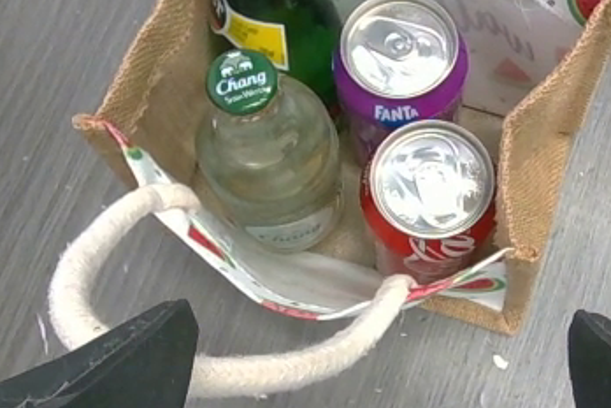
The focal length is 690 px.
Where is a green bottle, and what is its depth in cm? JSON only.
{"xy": [271, 6], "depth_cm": 30.4}
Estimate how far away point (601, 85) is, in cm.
42.7
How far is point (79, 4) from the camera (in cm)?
45.6
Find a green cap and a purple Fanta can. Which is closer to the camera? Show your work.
Green cap: at (243, 76), depth ≈ 25.1 cm
Purple Fanta can: at (402, 53), depth ≈ 31.2 cm
Depths: 25.1 < 31.2
Closer to the camera: green cap
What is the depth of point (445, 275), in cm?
31.8
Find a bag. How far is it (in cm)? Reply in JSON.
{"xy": [539, 29], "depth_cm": 32.2}
